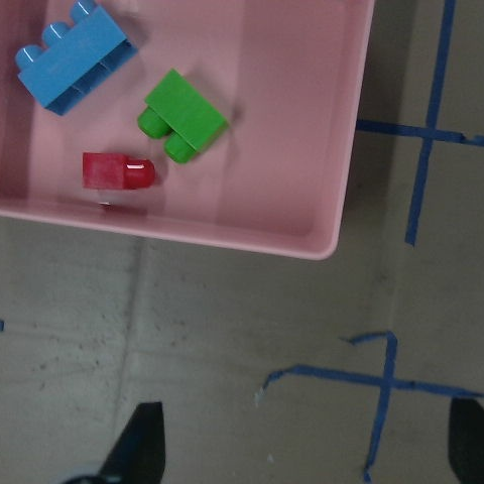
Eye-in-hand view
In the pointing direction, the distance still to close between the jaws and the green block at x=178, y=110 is 26cm.
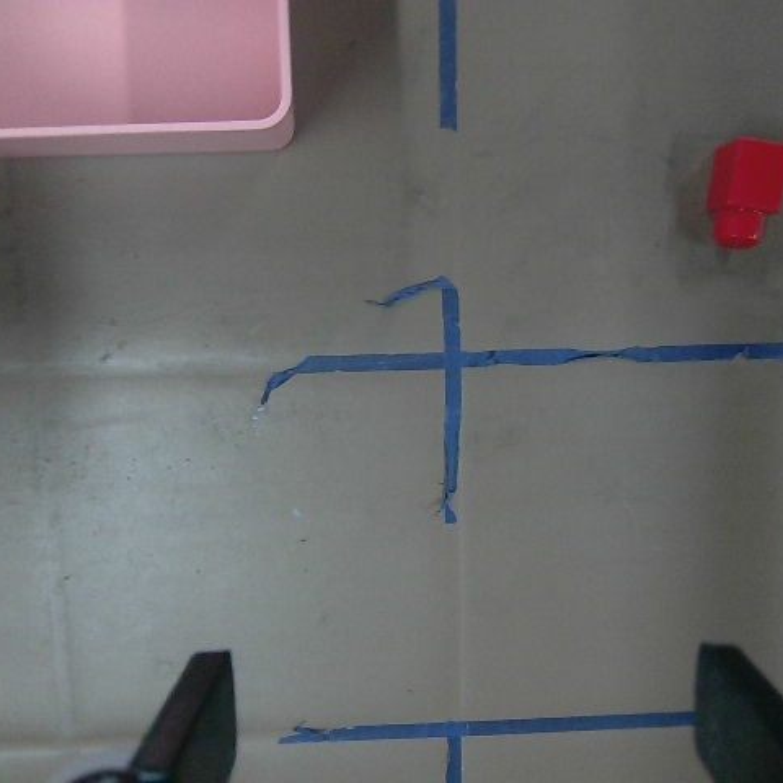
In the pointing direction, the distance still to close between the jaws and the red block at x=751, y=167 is 28cm.
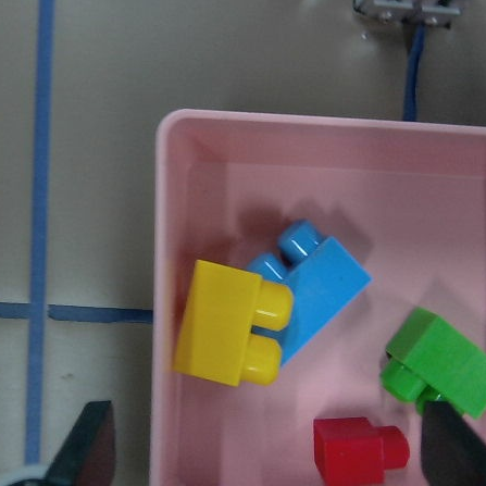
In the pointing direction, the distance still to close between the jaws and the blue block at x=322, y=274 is 15cm.
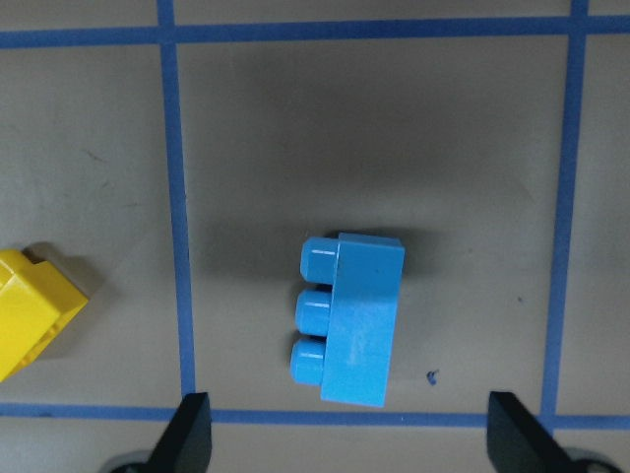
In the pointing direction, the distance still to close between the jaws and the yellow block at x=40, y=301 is 10cm.
